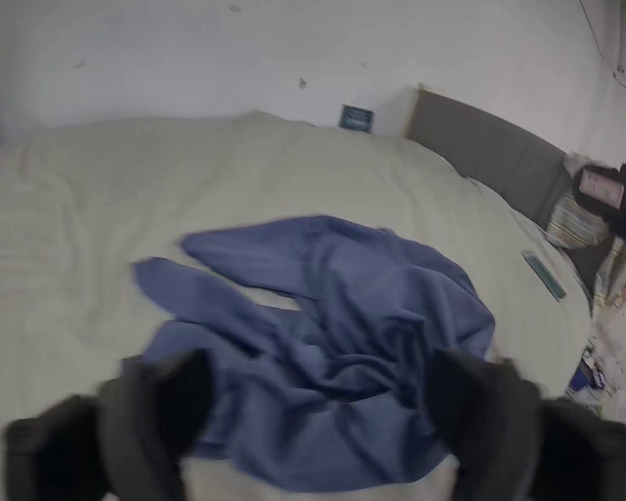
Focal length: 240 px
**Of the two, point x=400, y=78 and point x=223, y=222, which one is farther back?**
I'd go with point x=400, y=78.

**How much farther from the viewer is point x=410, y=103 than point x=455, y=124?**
Something like 257 millimeters.

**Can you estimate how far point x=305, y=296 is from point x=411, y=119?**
Just about 1209 millimeters.

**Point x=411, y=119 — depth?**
About 1086 millimeters.

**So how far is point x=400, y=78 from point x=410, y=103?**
Just about 151 millimeters.

